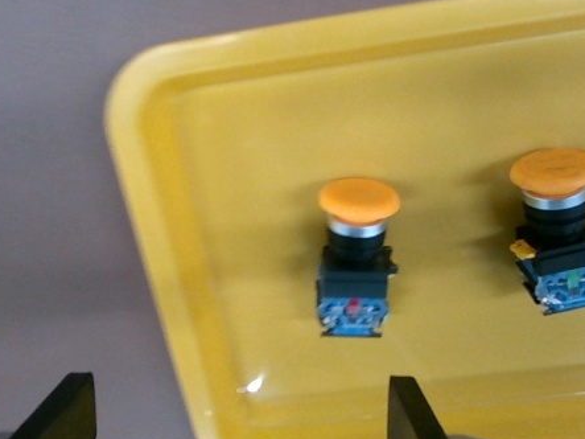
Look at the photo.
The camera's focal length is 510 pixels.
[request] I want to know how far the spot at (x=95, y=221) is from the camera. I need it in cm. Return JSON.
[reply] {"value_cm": 27.8}
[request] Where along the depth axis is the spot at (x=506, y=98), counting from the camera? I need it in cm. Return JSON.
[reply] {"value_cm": 25.1}
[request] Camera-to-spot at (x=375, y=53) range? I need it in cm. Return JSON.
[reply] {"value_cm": 24.0}
